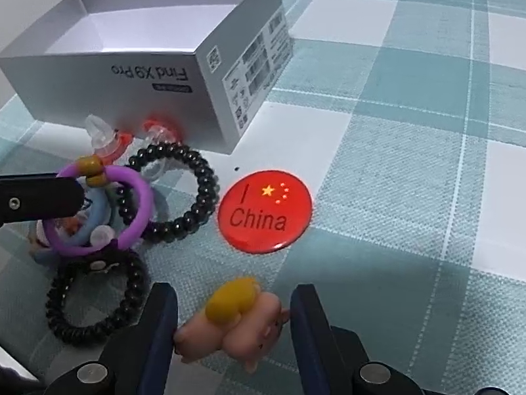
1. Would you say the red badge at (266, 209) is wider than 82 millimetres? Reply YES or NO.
NO
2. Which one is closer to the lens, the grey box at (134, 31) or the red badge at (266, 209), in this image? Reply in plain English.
I'd say the red badge.
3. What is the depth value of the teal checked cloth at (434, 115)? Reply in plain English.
That's 193 millimetres.
